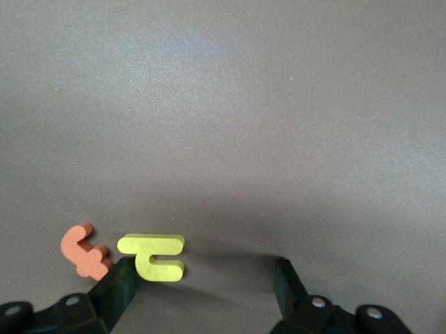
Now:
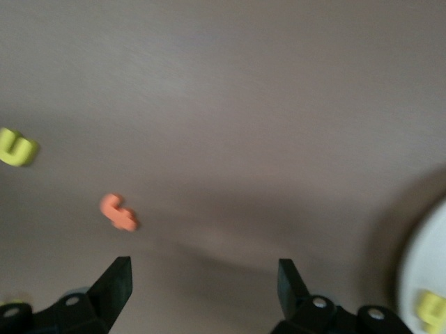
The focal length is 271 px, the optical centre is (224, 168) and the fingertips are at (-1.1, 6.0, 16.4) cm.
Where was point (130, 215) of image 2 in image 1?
[100, 256]
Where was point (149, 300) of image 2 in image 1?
out of view
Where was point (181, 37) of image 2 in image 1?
out of view
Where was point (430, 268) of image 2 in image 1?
out of view
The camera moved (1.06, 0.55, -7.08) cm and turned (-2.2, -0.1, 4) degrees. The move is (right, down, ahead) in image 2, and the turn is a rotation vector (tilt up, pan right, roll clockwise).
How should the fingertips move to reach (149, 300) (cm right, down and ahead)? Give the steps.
Same point in image 1: out of view, so can't triangulate
Depth ≈ 22.8 cm
Right of the camera ≈ -6.4 cm
Down from the camera ≈ 11.3 cm
From the fingertips = (right, down, depth) − fingertips = (-6.4, 11.3, 22.8) − (-1.1, 6.0, 16.4) = (-5.3, 5.3, 6.4) cm
Between the fingers? no
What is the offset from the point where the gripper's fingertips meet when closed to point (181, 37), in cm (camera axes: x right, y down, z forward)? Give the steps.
Same point in image 1: out of view, so can't triangulate
Depth ≈ 20.6 cm
Right of the camera = (x − centre x) × depth ÷ focal length = (181 − 224) × 20.6 ÷ 271 = -3.3 cm
Down from the camera = (y − centre y) × depth ÷ focal length = (37 − 168) × 20.6 ÷ 271 = -10.0 cm
From the fingertips = (right, down, depth) − fingertips = (-3.3, -10.0, 20.6) − (-1.1, 6.0, 16.4) = (-2.2, -16.0, 4.2) cm
Between the fingers? no
